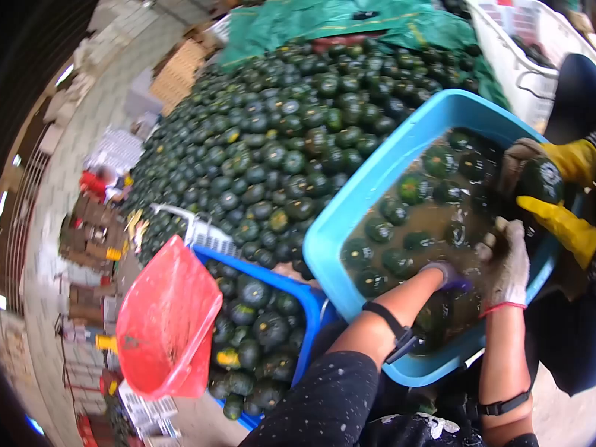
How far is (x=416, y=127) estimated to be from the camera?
0.463 metres

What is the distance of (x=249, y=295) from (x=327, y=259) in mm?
218

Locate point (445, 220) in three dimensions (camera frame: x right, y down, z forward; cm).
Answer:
(35.7, -0.5, 47.5)

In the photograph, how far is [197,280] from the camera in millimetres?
580

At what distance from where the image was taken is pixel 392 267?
1.682ft

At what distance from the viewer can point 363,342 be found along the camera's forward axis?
26.7cm

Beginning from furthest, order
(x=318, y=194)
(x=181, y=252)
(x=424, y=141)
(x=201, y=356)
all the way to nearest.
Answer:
(x=318, y=194), (x=181, y=252), (x=424, y=141), (x=201, y=356)

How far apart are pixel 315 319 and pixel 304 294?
63mm

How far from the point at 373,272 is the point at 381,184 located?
0.227 metres

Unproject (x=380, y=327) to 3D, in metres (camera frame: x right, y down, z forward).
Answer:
(0.114, 0.148, 0.284)

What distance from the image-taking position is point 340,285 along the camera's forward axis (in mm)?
522

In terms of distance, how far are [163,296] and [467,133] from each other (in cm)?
111.6

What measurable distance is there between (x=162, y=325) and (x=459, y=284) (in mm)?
957

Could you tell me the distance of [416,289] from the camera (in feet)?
1.146

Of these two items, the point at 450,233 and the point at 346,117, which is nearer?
the point at 450,233

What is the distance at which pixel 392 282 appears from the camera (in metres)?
0.517

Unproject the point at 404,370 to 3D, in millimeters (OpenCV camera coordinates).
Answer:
(199, 290, 343)

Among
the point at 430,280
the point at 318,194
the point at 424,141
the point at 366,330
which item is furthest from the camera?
the point at 318,194

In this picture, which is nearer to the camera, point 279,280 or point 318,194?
point 279,280

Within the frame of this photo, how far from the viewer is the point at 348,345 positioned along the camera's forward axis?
27.1 cm

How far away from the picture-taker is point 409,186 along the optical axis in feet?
1.767

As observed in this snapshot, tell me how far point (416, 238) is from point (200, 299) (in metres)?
0.578
